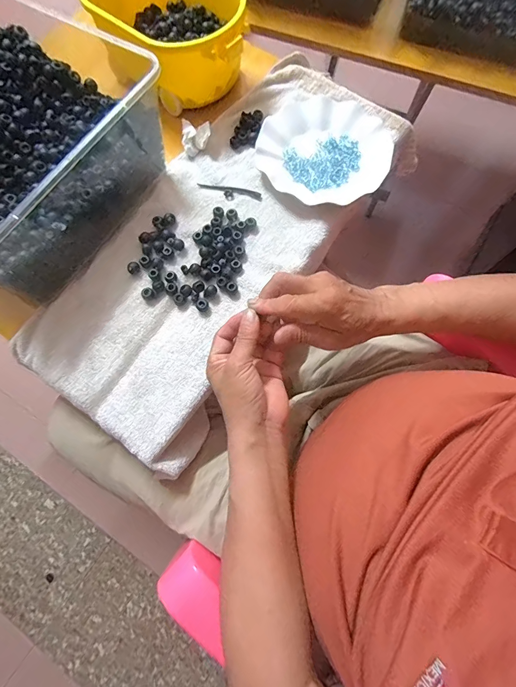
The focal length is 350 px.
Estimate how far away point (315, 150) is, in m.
0.48
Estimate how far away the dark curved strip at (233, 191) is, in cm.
49.2
